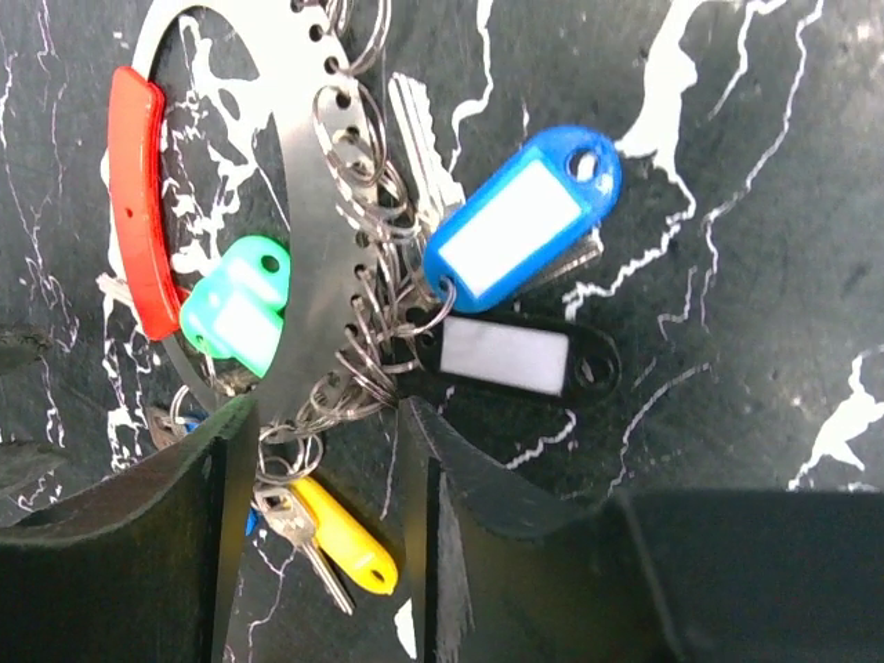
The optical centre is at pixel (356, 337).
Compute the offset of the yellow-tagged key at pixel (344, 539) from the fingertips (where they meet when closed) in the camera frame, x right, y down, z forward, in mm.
(4, 46, 40)
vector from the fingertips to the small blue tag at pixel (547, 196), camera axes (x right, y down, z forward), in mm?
(47, -47, -26)
